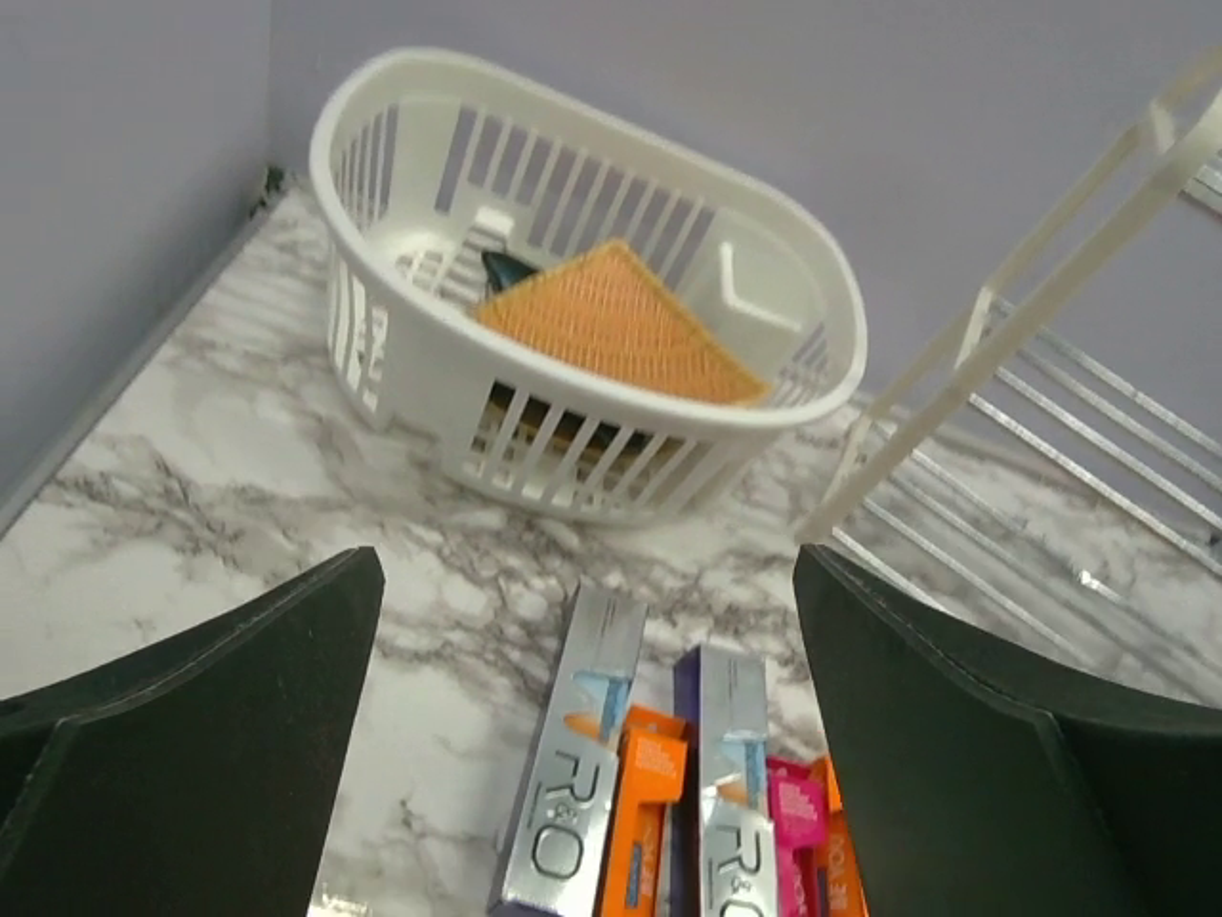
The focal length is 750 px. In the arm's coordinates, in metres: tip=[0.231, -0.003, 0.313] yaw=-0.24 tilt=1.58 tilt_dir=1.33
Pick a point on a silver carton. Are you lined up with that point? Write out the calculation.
Silver carton: pixel (548, 868)
Where the gripper would land if it went straight down: (376, 879)
Error right in the picture ≈ 0.077 m
Error up in the picture ≈ 0.002 m
Picture right, in the arm's axes = (cos(yaw), sin(yaw)) = (cos(-0.24), sin(-0.24)) = (0.971, -0.238)
Picture up, in the arm's axes = (-sin(yaw), cos(yaw)) = (0.238, 0.971)
Move = error right · picture right + error up · picture up = 0.077 · (0.971, -0.238) + 0.002 · (0.238, 0.971) = (0.075, -0.016) m
New position = tip + move = (0.231, -0.003) + (0.075, -0.016) = (0.306, -0.019) m
Length of the move = √(0.075² + (-0.016)²) = 0.077 m
Lined up (within 0.02 m)? 0.077 ≥ 0.02, so no
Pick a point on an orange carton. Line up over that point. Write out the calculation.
Orange carton: pixel (652, 749)
Where the gripper would land if it went straight down: (376, 879)
Error right in the picture ≈ 0.136 m
Error up in the picture ≈ 0.070 m
Picture right, in the arm's axes = (cos(yaw), sin(yaw)) = (cos(-0.24), sin(-0.24)) = (0.971, -0.238)
Picture up, in the arm's axes = (-sin(yaw), cos(yaw)) = (0.238, 0.971)
Move = error right · picture right + error up · picture up = 0.136 · (0.971, -0.238) + 0.070 · (0.238, 0.971) = (0.149, 0.036) m
New position = tip + move = (0.231, -0.003) + (0.149, 0.036) = (0.380, 0.033) m
Length of the move = √(0.149² + 0.036²) = 0.153 m
Lined up already (within 0.02 m)? 0.153 ≥ 0.02, so no
